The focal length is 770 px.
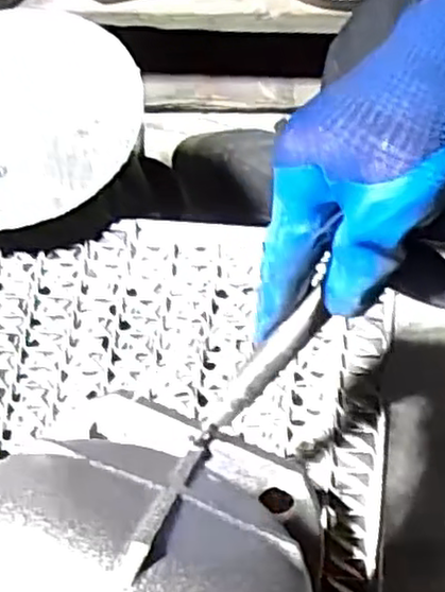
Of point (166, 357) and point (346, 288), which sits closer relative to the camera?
point (346, 288)

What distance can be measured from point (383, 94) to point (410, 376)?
424 millimetres

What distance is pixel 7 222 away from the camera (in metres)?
0.480

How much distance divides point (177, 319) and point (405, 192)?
23.5cm

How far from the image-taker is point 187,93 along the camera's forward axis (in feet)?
2.576

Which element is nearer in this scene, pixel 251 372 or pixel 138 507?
pixel 138 507

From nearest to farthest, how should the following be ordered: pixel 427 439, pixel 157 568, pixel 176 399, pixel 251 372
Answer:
1. pixel 157 568
2. pixel 251 372
3. pixel 176 399
4. pixel 427 439

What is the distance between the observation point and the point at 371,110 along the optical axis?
0.279 metres

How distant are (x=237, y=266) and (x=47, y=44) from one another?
19.6 cm

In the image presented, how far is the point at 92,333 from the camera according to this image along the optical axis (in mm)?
490

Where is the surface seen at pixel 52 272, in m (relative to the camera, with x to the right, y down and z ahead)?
(-0.108, -0.014, 0.511)

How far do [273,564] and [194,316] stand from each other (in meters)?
0.267

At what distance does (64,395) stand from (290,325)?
0.613 ft

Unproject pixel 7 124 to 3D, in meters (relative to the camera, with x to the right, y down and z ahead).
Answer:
(-0.132, -0.106, 0.505)

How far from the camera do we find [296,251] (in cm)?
32.0

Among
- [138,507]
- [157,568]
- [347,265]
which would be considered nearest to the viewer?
[157,568]

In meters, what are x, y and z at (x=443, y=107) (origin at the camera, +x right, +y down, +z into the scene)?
(0.078, -0.066, 0.269)

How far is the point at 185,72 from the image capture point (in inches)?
30.55

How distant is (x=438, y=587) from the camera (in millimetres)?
583

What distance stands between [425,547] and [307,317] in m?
0.347

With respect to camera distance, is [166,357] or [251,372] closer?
[251,372]

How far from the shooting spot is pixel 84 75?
0.514m

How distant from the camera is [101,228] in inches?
20.44
